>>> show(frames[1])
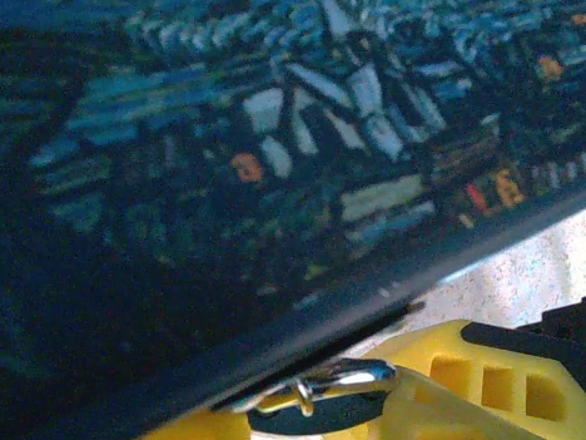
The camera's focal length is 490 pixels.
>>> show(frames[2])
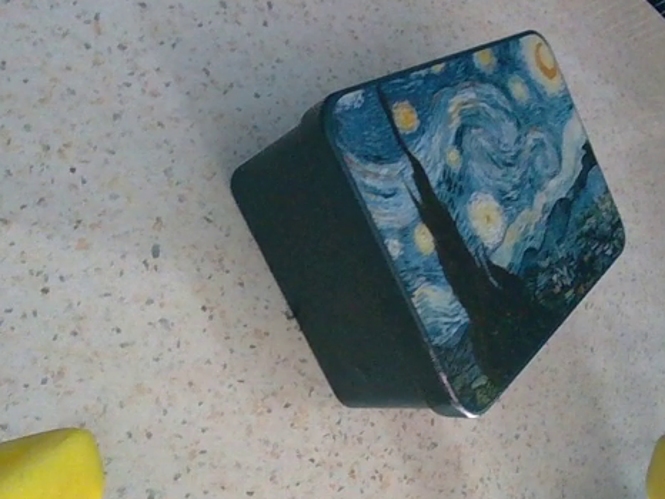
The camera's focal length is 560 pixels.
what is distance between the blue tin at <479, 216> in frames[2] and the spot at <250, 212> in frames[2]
3.8 inches
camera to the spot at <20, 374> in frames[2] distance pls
7.3 inches
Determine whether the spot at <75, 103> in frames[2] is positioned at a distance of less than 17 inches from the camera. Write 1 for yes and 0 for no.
1
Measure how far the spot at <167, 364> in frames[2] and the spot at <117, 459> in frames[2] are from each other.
1.5 inches
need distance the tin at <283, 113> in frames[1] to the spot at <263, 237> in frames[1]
0.6 inches
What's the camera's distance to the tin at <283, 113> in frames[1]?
2.4 inches
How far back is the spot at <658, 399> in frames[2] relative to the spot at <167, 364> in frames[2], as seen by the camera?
8.7 inches
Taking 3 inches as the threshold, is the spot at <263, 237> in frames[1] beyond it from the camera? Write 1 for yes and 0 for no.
0
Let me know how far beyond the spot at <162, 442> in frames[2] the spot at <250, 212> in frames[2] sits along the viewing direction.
1.3 inches
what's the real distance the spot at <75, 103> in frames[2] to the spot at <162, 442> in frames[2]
5.2 inches
